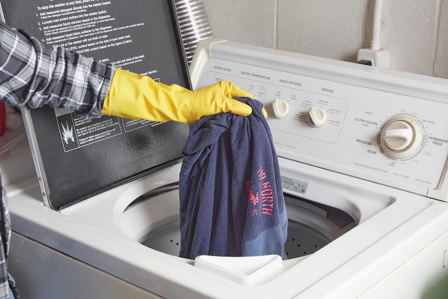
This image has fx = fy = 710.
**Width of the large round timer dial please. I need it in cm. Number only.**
7.6

